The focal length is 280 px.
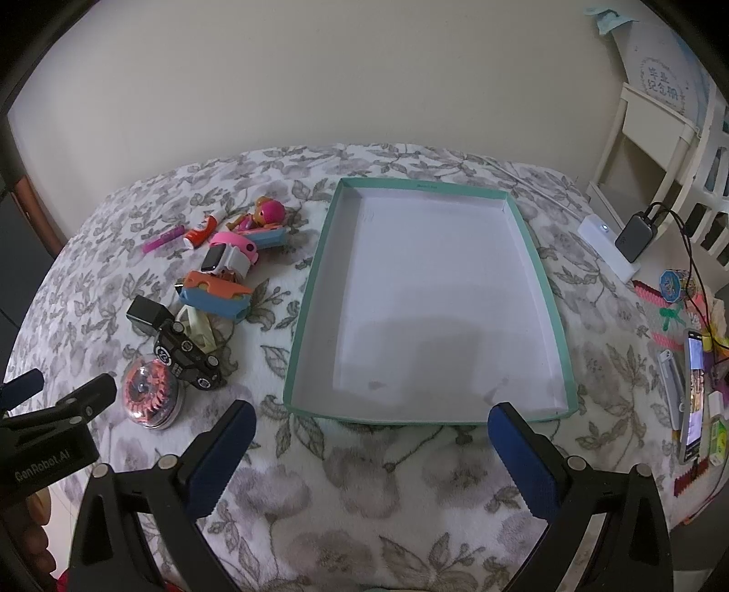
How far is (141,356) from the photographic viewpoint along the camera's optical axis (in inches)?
9.29

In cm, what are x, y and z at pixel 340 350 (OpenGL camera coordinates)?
(-2.5, -2.6, -24.0)

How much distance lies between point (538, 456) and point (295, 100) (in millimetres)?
618

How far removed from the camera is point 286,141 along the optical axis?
48.4 cm

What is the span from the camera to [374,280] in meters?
0.280

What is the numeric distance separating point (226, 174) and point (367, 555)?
602mm

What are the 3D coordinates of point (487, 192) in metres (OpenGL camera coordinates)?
(0.160, 0.174, -0.329)

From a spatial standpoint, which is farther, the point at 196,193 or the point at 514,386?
the point at 196,193

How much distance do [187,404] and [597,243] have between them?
0.556 m

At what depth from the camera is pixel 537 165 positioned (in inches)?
17.64

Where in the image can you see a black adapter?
[636,237]

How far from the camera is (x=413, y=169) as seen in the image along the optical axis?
15.97 inches

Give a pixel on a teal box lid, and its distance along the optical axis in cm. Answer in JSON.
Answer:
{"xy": [310, 292], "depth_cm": 24.9}

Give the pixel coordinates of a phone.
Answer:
[693, 396]

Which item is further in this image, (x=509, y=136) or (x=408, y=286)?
(x=509, y=136)

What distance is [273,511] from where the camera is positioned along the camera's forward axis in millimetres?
169

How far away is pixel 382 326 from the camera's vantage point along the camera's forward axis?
0.827 feet

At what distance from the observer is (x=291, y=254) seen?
1.005 feet

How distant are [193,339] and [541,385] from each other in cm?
32.3

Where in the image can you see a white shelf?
(647,150)

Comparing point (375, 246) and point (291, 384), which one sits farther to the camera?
point (375, 246)

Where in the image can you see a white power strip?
(606, 246)
